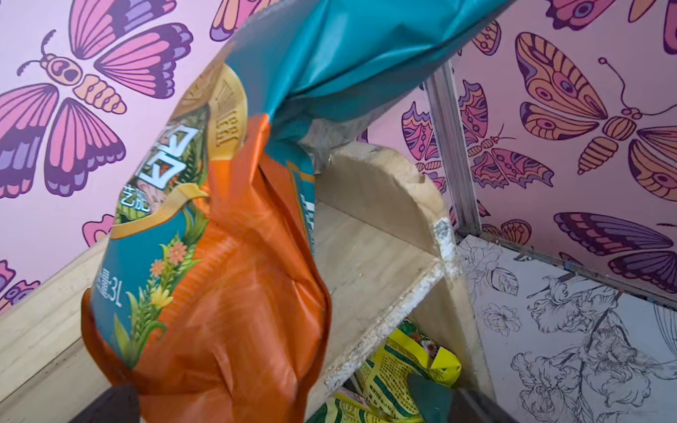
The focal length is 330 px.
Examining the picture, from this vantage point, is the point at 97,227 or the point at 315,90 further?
the point at 97,227

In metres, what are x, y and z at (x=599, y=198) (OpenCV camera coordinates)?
(0.393, -0.018, 0.570)

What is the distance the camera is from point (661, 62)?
1.415ft

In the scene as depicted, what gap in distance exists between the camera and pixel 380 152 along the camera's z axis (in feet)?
0.60

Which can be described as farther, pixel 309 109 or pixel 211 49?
pixel 211 49

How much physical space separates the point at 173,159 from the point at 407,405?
0.841 ft

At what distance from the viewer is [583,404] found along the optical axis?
19.07 inches

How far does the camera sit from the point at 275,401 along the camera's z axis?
10.2 centimetres

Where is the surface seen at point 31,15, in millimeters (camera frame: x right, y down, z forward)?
(-332, -199, 321)

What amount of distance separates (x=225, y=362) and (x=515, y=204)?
699 mm

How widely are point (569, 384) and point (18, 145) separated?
2.495 ft

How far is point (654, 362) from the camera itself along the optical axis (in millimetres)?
496

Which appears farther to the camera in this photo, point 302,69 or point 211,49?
point 211,49

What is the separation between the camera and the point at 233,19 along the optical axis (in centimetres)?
44.1

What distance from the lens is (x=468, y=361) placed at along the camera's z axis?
0.23 metres

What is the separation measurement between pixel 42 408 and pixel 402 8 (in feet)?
1.00

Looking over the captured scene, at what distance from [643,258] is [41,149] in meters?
0.85

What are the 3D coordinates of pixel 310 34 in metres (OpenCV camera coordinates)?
(-0.009, -0.048, 0.096)

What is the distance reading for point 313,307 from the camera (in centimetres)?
11.0

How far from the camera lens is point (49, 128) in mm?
351

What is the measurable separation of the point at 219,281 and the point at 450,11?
0.337ft

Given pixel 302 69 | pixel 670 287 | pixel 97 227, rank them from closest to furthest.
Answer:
pixel 302 69 < pixel 97 227 < pixel 670 287

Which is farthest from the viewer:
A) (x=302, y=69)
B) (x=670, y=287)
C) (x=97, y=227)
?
(x=670, y=287)
